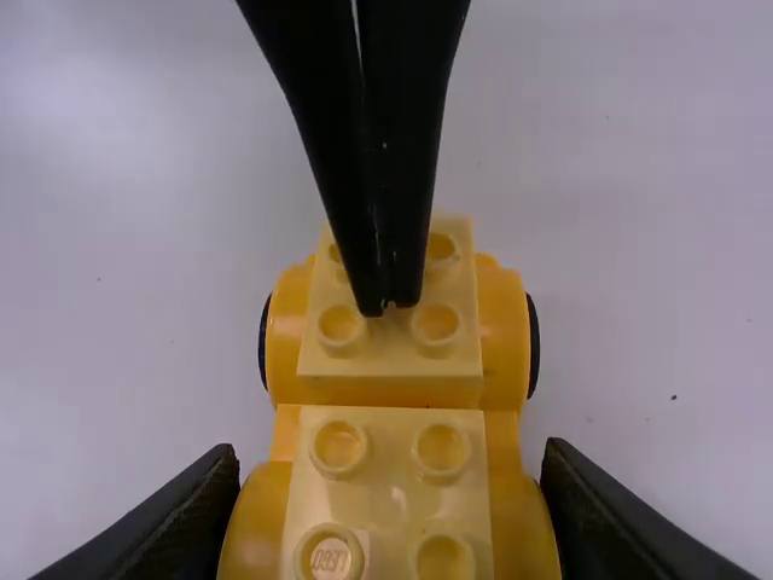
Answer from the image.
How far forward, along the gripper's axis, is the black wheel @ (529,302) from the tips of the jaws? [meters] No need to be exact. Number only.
0.02
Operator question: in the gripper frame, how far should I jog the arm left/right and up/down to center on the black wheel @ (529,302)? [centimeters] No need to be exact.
3 to the right; 3 up
